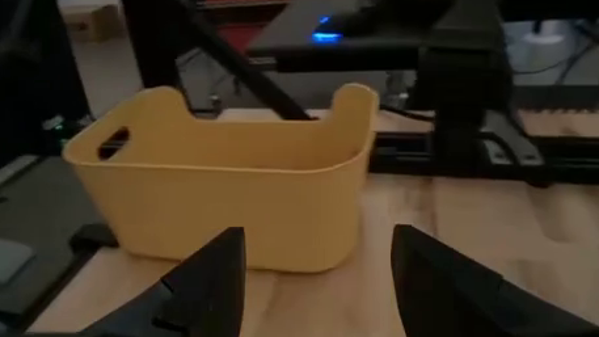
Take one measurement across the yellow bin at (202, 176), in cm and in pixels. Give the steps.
Real size ≈ 24.0 cm
Edges: (83, 183), (365, 177)
Size in pixels = √((365 - 83)² + (183 - 177)²) = 282 px
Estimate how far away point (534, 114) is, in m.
0.594
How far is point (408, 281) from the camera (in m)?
0.090
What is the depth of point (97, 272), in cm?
41.8
